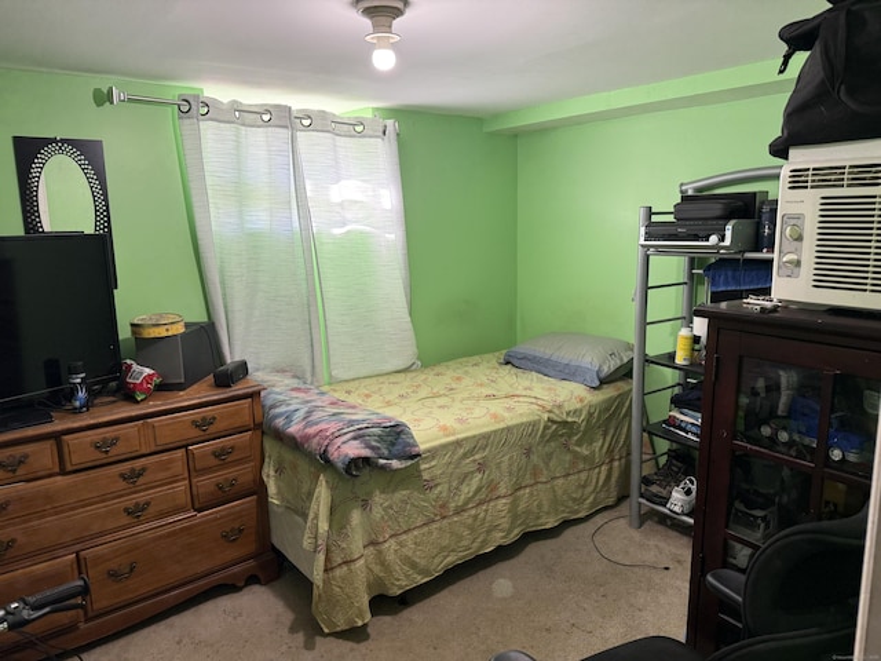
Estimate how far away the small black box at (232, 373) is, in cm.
244.8
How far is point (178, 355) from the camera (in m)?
2.40
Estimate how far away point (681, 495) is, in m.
2.77
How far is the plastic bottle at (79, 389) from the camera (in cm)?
216.4
